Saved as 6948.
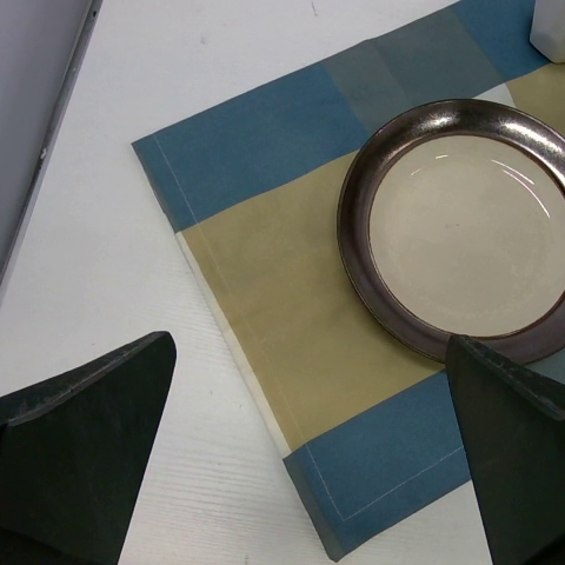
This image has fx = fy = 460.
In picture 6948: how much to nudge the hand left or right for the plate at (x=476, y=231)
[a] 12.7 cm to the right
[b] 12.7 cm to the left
[a]
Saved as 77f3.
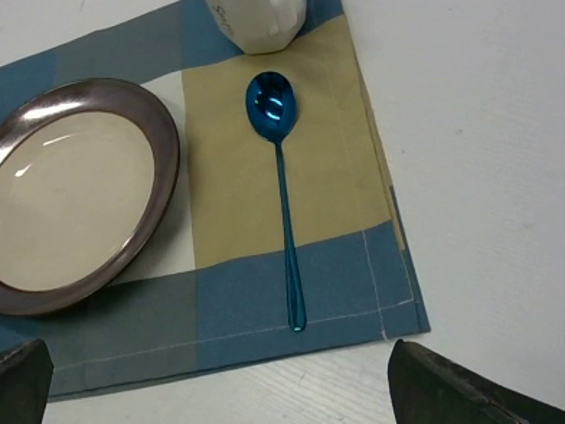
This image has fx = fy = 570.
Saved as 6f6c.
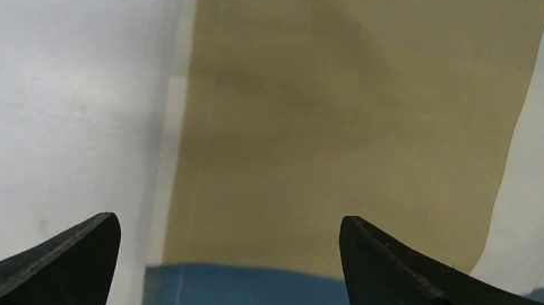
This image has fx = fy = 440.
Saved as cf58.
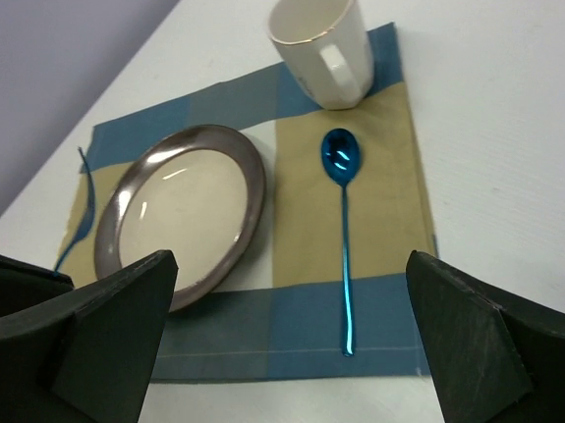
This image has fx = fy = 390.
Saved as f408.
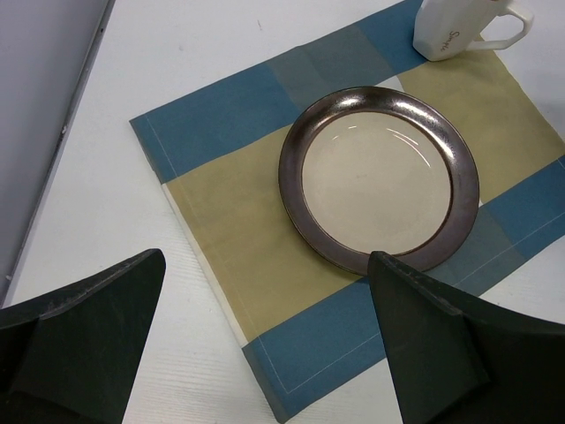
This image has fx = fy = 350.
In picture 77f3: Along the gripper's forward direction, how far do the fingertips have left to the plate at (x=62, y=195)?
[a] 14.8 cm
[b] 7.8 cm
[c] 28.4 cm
[c]
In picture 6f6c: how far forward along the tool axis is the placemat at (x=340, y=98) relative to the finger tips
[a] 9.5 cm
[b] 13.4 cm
[a]
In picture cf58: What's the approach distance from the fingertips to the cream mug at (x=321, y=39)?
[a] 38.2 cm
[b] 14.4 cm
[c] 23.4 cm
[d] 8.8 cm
[c]
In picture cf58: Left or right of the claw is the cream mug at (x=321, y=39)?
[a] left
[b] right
[b]
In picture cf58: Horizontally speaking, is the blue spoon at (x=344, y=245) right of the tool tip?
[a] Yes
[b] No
[a]
